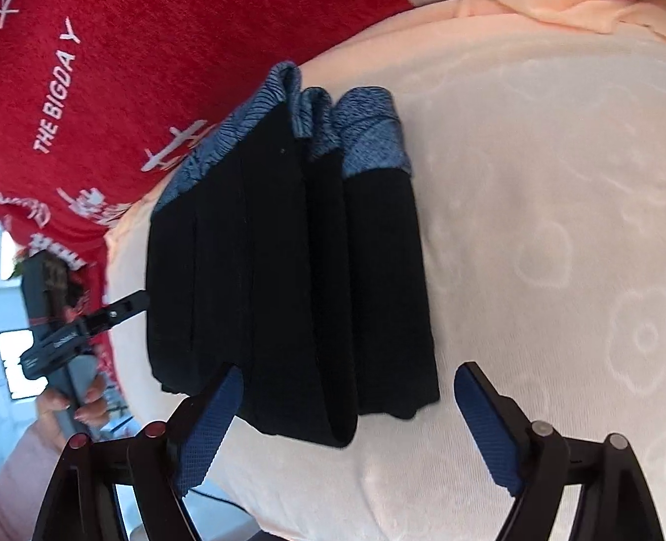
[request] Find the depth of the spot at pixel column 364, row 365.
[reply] Depth: 14.0 centimetres.
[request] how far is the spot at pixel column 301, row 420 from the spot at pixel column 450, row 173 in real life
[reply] roughly 13.7 centimetres
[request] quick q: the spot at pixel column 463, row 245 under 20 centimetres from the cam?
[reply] yes
